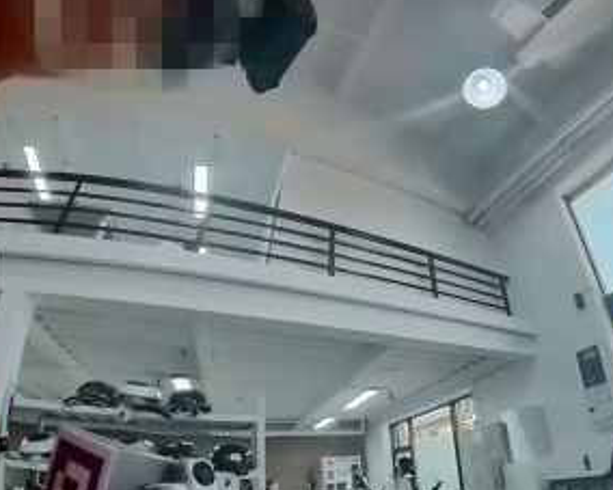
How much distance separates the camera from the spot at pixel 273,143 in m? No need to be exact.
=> 5.6 m
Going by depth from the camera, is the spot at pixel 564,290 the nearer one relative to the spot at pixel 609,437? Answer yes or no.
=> no
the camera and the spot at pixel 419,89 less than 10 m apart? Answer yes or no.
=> yes
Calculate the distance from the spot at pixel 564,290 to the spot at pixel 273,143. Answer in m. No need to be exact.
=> 4.8 m
